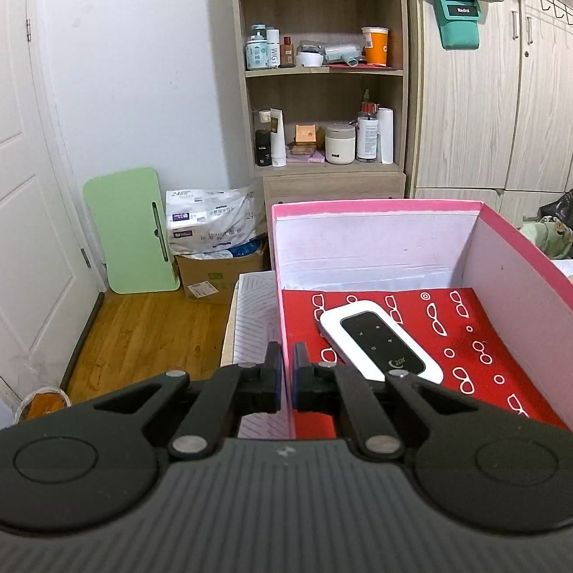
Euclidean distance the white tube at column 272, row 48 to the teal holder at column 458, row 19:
556 mm
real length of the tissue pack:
337 mm
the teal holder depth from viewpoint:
617 mm
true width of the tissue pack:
239 mm
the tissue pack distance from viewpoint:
1167 mm
